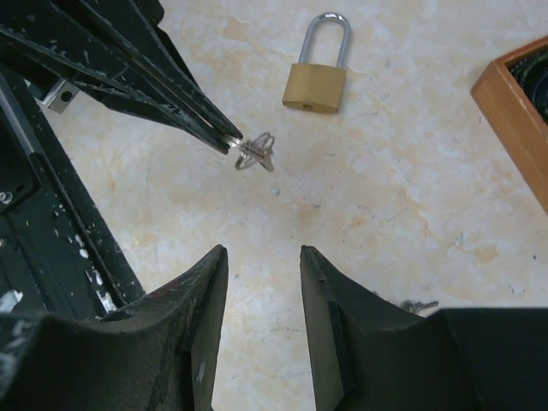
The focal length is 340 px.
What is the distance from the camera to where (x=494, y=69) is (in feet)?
0.909

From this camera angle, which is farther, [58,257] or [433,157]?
[58,257]

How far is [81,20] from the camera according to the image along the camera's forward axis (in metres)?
0.121

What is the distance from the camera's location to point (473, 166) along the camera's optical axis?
1.006ft

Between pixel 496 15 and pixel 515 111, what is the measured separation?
13.2 cm

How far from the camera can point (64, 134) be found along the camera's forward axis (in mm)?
390

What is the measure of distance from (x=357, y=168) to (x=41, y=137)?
0.374 m

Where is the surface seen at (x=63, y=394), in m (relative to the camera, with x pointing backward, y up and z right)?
(-0.035, -0.020, -0.022)

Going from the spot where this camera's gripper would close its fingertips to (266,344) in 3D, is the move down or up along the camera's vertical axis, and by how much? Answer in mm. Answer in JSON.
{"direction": "down", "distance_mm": 103}

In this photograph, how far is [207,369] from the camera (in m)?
0.097

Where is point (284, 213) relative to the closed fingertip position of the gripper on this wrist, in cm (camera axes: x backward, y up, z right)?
(-17.7, 1.5, 1.4)

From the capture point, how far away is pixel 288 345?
0.299 meters

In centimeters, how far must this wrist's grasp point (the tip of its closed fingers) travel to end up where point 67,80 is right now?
12.2

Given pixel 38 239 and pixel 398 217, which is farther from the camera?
pixel 38 239

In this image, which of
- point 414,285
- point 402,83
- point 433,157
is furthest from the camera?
point 402,83

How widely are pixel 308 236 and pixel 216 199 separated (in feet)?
0.331

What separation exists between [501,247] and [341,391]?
286mm

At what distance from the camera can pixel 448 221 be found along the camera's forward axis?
300 mm

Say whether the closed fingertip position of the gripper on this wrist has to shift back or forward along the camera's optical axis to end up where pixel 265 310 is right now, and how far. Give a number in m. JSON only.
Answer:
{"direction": "forward", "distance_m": 0.160}

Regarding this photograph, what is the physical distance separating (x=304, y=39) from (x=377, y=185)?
17.8 cm

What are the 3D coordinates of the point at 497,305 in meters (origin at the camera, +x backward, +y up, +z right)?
(-0.279, -0.081, 0.188)

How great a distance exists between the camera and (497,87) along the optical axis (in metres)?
0.281

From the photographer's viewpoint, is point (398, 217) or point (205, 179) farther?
point (205, 179)

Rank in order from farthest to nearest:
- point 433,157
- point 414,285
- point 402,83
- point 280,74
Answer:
point 280,74, point 402,83, point 433,157, point 414,285

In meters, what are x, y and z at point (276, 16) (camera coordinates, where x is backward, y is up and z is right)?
(-0.377, 0.217, 0.003)

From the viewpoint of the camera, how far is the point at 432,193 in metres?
0.307

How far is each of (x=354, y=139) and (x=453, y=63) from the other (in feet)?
0.412
